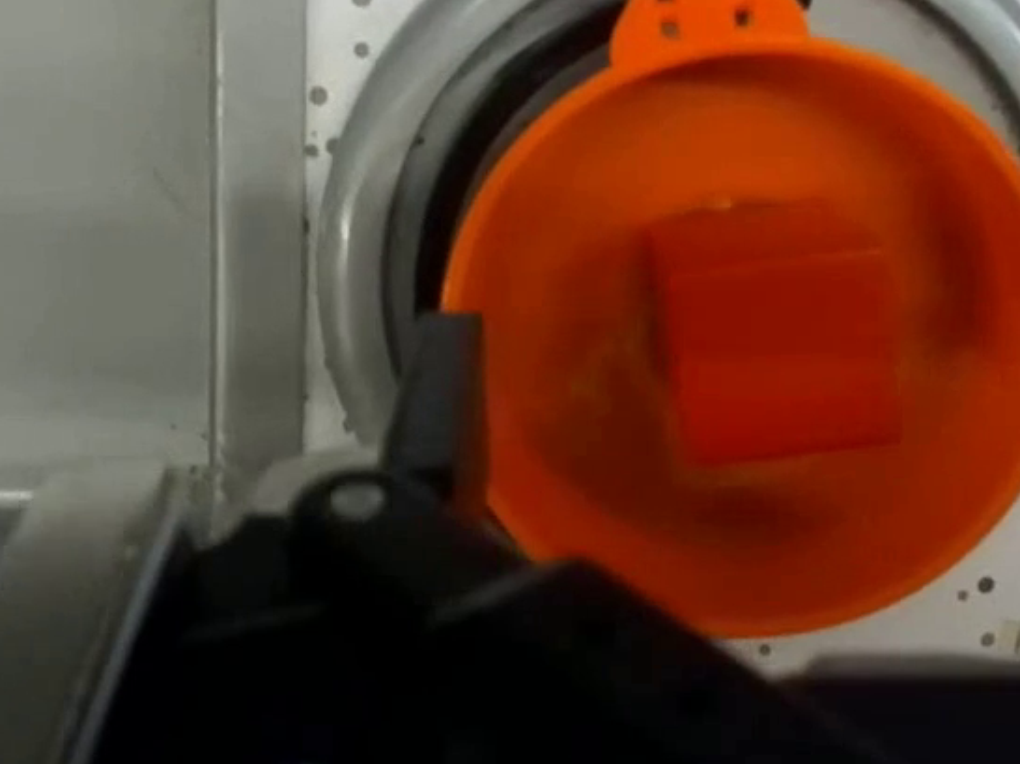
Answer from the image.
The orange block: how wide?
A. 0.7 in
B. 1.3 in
B
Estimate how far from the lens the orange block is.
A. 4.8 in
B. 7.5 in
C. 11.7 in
B
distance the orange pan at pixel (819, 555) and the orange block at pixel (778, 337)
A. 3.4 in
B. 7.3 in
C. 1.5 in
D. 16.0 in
C
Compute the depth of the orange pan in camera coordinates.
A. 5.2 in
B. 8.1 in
B
